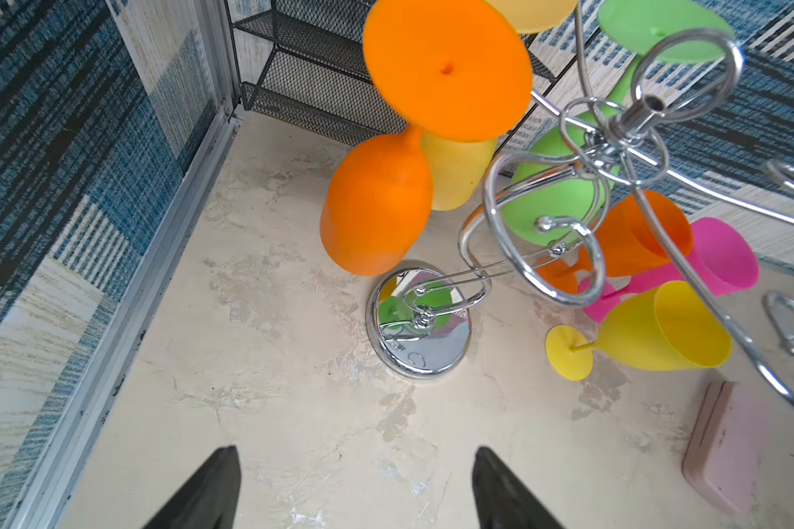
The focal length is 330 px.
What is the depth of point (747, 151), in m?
0.476
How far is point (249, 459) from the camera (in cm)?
37.1
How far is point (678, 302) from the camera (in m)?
0.361
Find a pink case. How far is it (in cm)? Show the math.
Position in the image: (733, 424)
Edges: (712, 504), (741, 386)
Span in the image = √((741 − 712)² + (504 − 386)²) = 122 px
True span ≈ 16.5 cm
Depth = focal length × true span ÷ span in the image = 330 × 16.5 ÷ 122 = 44.6 cm
